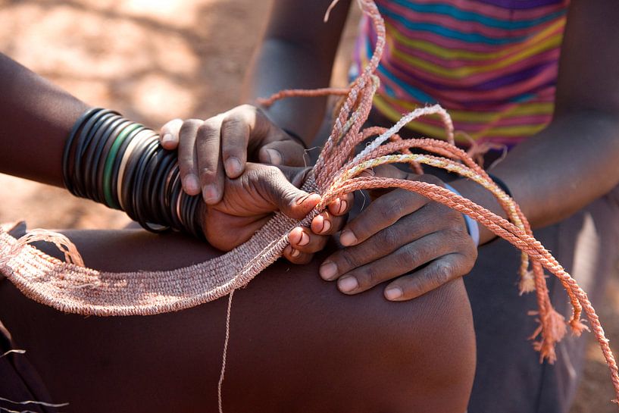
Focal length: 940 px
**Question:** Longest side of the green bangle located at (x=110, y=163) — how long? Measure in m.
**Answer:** Approx. 0.061 meters.

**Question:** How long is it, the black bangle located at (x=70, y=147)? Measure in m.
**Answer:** Approx. 0.064 meters.

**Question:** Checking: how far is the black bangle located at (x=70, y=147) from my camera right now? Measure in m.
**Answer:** Approx. 0.739 meters.

